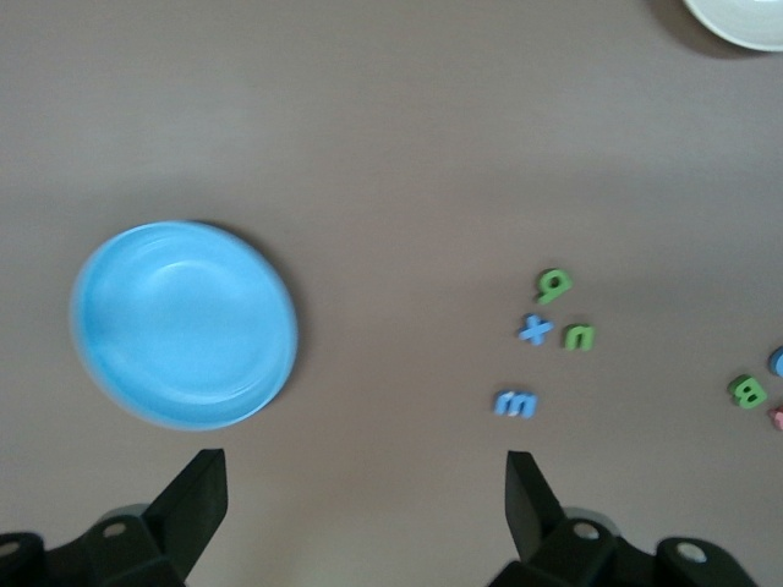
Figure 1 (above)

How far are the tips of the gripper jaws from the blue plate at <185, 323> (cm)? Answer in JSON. {"estimate_cm": 34.2}
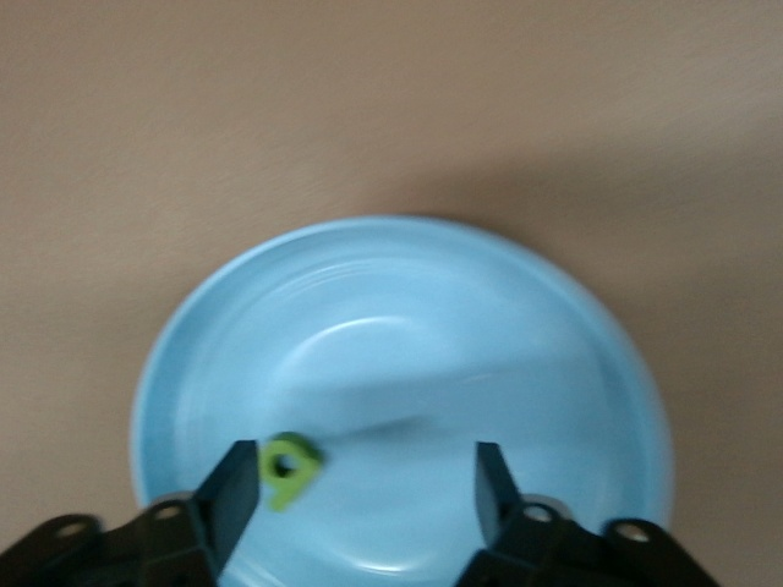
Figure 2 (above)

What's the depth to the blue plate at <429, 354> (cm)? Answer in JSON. {"estimate_cm": 18.8}
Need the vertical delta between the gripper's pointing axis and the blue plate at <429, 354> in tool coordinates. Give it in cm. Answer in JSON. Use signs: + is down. {"down_cm": -3.8}
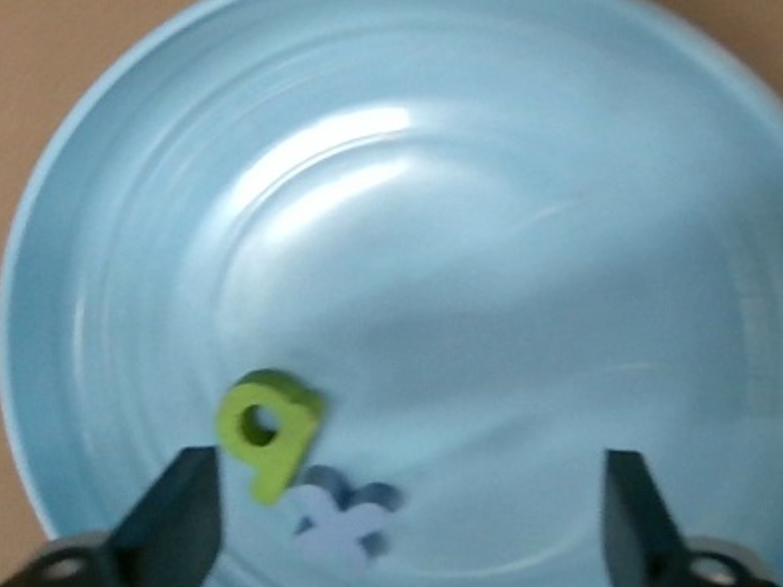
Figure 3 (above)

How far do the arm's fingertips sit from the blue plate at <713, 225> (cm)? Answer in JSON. {"estimate_cm": 9.0}
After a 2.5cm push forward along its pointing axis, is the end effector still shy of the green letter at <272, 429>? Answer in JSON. {"estimate": true}
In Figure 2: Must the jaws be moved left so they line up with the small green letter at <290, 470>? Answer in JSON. {"estimate": true}
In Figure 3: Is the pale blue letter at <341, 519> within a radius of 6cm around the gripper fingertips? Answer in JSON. {"estimate": true}
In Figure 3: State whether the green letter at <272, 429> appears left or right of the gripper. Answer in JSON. {"estimate": "left"}
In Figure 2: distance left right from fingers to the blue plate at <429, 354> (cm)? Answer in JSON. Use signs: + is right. {"right_cm": 2.3}
